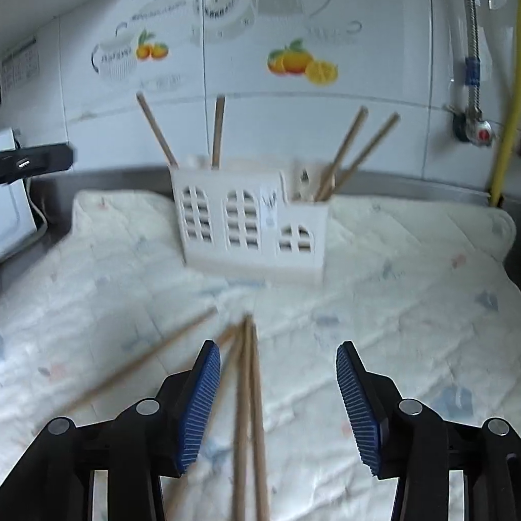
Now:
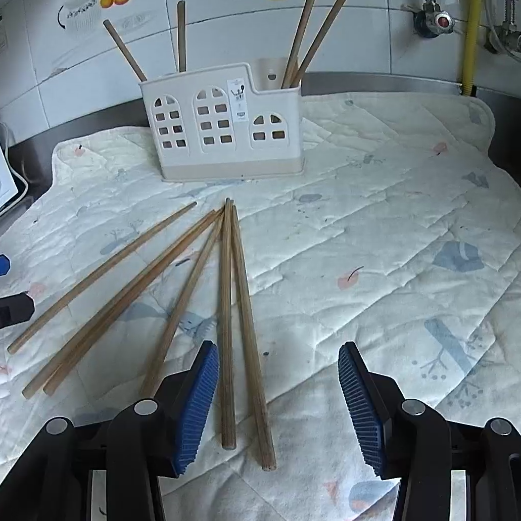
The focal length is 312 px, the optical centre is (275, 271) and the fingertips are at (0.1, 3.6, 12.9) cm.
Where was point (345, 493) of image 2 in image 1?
out of view
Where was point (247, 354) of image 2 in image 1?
[258, 485]
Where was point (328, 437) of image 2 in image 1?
out of view
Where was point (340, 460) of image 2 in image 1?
out of view
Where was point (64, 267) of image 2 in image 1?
[85, 353]
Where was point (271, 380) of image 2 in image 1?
[276, 513]
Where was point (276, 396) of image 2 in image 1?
out of view
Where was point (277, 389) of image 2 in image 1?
[280, 519]
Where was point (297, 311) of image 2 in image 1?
[304, 452]
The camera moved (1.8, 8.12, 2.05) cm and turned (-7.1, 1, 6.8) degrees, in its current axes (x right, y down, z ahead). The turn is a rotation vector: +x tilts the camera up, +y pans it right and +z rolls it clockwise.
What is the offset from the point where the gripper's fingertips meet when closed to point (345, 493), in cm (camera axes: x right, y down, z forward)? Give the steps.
Same point in image 1: out of view, so can't triangulate
Depth by eye ~ 11.0 cm
Right of the camera ~ 3.1 cm
Down from the camera ~ 9.9 cm
Offset = (right, down, depth) - fingertips = (3.1, 9.9, 11.0) - (0.1, 3.6, 12.9) = (3.0, 6.3, -1.9) cm
If I closed now, would that point be between the fingertips? no
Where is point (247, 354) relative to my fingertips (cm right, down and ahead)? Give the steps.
Same point in image 1: (258, 485)
Lens distortion: too large to triangulate
Depth by eye ~ 17.3 cm
Right of the camera ~ -1.6 cm
Down from the camera ~ 4.8 cm
Offset = (right, down, depth) - fingertips = (-1.6, 4.8, 17.3) - (0.1, 3.6, 12.9) = (-1.7, 1.2, 4.4) cm
If I closed now, would that point be between the fingertips? no
